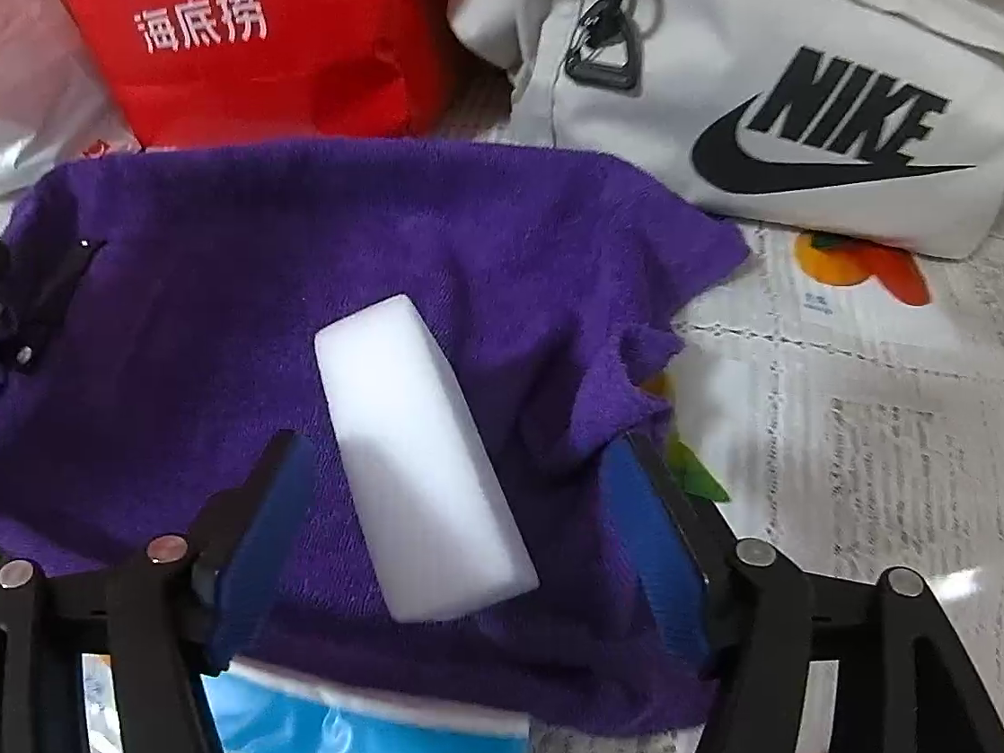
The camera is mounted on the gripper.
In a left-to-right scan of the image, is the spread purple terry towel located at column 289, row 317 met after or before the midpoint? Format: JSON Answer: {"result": "before"}
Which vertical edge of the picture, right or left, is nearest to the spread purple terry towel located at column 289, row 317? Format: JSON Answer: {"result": "left"}
